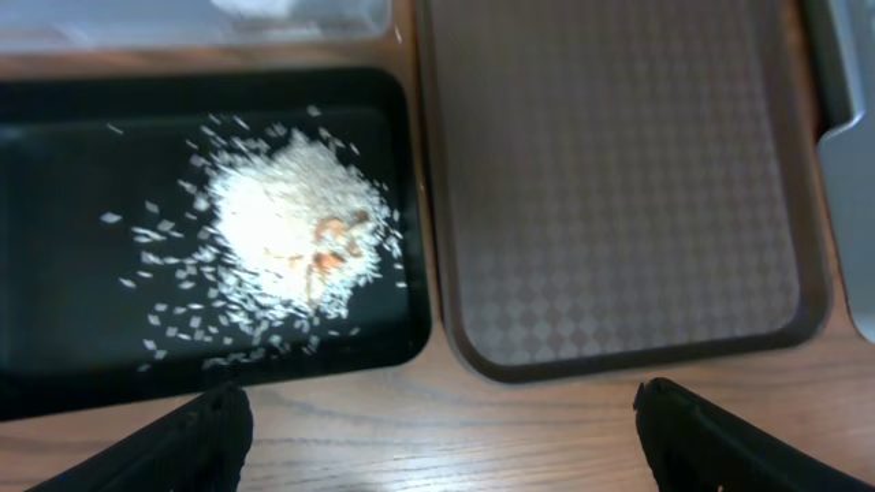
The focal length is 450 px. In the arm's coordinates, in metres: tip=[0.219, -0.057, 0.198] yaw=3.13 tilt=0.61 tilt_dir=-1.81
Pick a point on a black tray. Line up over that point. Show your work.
Black tray: at (79, 170)
Spot straight below the gripper: (390, 339)
Error right in the picture ≈ -0.201 m
Error up in the picture ≈ 0.106 m
Picture right, in the arm's axes = (cos(yaw), sin(yaw)) = (cos(3.13), sin(3.13)) = (-1.000, 0.012)
Picture up, in the arm's axes = (-sin(yaw), cos(yaw)) = (-0.012, -1.000)
Move = error right * picture right + error up * picture up = -0.201 * (-1.000, 0.012) + 0.106 * (-0.012, -1.000) = (0.200, -0.108) m
Target = tip + move = (0.219, -0.057) + (0.200, -0.108) = (0.419, -0.165) m
Distance to move = sqrt(0.200^2 + (-0.108)^2) = 0.227 m
Lined up before the move (within 0.02 m)? 0.227 >= 0.02, so no
